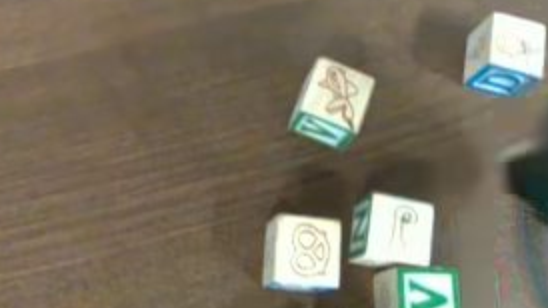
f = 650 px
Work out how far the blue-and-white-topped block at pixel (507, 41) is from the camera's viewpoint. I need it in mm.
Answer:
334 mm.
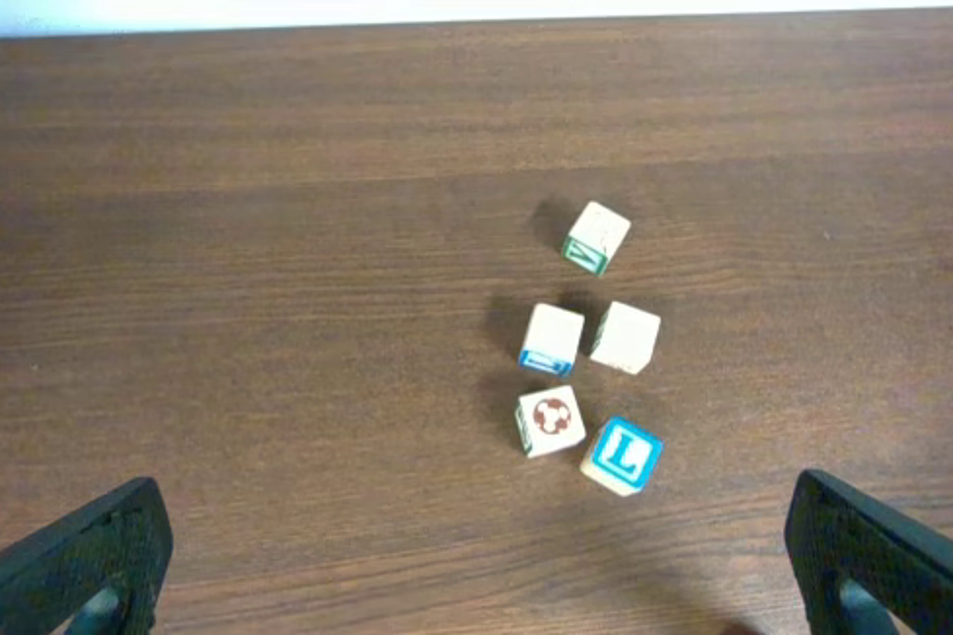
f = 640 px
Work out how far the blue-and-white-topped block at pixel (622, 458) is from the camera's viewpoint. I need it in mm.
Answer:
342 mm.
